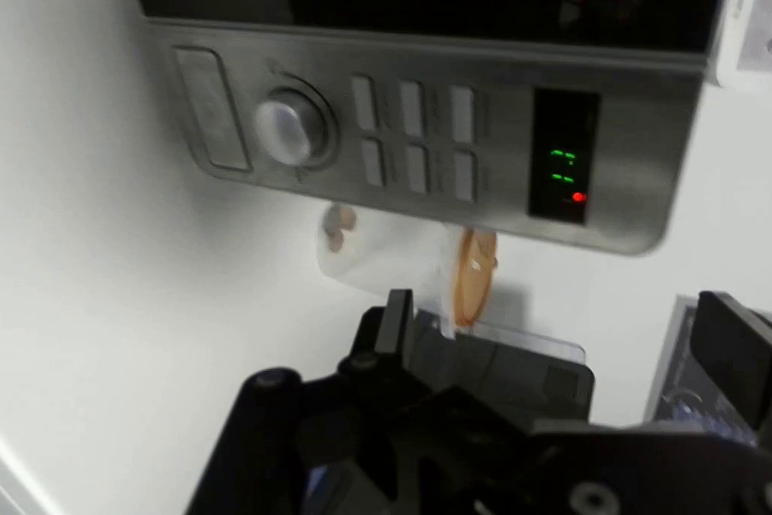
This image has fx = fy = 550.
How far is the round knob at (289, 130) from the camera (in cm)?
24.7
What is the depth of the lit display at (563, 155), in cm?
19.8
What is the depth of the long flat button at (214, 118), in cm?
24.9
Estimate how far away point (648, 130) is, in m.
0.186
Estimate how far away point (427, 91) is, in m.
0.208
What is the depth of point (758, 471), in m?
0.079
